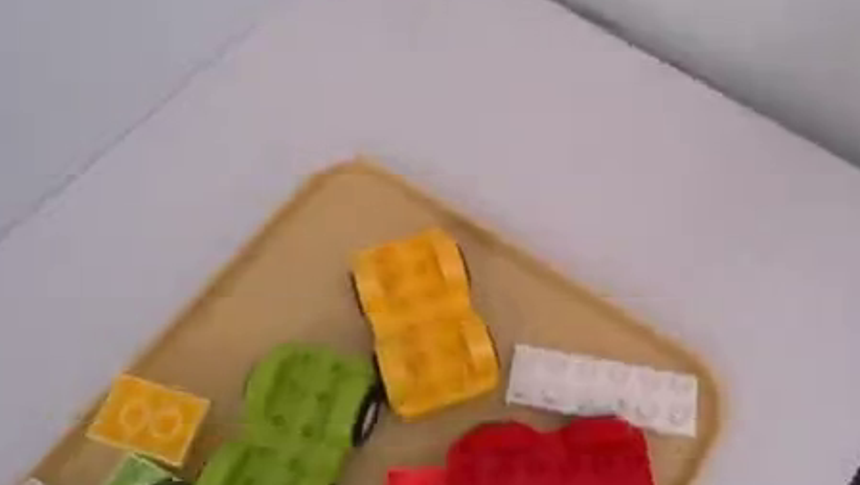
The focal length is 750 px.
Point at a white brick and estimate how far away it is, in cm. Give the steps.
Location: (604, 390)
Opposite edges: (510, 372), (697, 408)
Size in the image = √((697 - 510)² + (408 - 372)²) = 190 px
Actual size ≈ 9.6 cm
Depth = focal length · actual size / size in the image = 750 · 9.6 / 190 = 37.9 cm
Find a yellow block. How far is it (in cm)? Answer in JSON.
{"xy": [146, 416], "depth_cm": 35.1}
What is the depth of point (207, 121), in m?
0.467
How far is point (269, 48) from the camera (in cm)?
49.8
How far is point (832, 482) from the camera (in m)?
0.376
